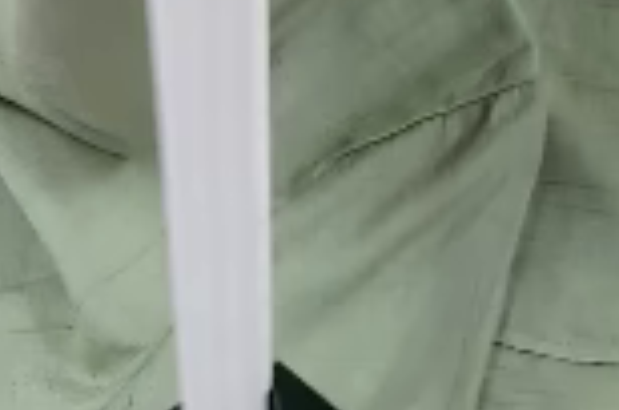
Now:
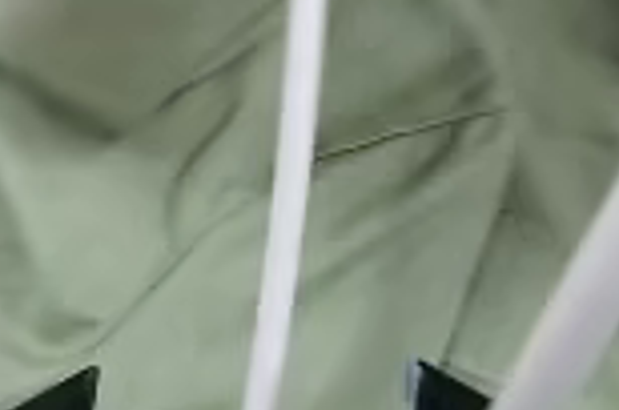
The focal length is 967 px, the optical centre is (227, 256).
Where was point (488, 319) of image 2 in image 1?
[540, 296]
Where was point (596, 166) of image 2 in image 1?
out of view
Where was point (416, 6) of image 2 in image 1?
out of view
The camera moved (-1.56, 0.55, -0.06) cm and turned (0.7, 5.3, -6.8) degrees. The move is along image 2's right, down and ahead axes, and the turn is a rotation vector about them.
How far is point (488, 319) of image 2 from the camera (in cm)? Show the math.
Same point in image 1: (540, 296)
Lens distortion: small
Without the rotation = (540, 296) rotated by (-0.7, -5.3, 6.8) degrees = (437, 337)
Shift in x = 437 - 488 = -51 px
Pixels from centre = 437 - 227 = 210 px
Depth = (focal length * move right - pixels from centre * move ahead) / shift = (967 * (-1.56) - 210 * (-0.06)) / (-51) = (-1508.52 - (-12.6)) / (-51) = -1495.92 / (-51) = 29.3 cm
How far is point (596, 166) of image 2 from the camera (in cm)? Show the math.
Same point in image 1: out of view, so can't triangulate
Estimated depth ~ 31.6 cm
